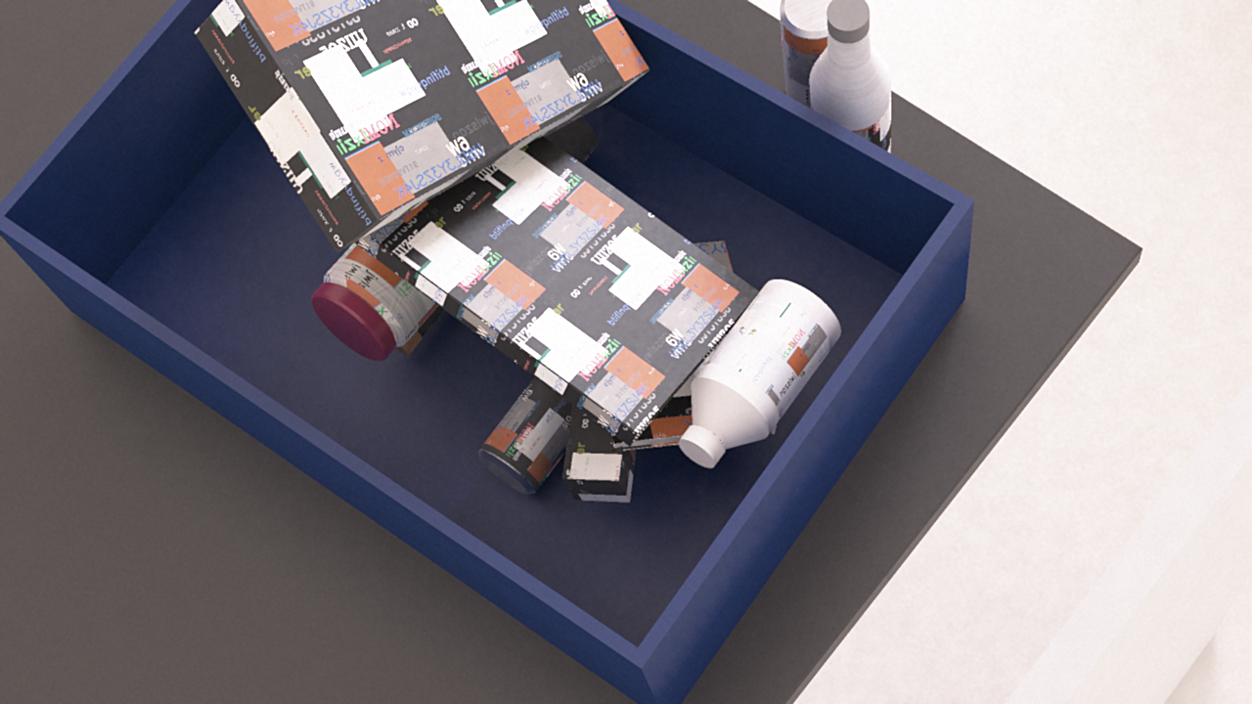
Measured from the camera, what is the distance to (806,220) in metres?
1.58

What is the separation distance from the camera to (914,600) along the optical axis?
2.22 metres

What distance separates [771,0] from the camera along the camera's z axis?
2.54 metres

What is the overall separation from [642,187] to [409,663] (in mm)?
423

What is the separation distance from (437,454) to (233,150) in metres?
0.33

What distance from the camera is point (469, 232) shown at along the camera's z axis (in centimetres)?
138.3

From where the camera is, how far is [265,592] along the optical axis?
1.52 m

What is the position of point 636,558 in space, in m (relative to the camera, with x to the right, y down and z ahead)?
(0.008, 0.155, 1.495)

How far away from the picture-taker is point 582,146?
158.7 cm

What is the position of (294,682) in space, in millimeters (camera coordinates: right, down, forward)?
(-247, 247, 1492)

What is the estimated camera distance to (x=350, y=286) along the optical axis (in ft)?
4.76

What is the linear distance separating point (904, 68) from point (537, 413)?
1144mm

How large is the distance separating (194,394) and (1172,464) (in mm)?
1170

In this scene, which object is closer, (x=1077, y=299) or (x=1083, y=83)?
(x=1077, y=299)

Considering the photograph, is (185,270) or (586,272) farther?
(185,270)

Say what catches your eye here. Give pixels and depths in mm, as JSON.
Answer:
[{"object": "bottle", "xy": [758, 370], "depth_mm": 1375}]

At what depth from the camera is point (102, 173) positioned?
5.097ft

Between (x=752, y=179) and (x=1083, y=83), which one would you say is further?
(x=1083, y=83)
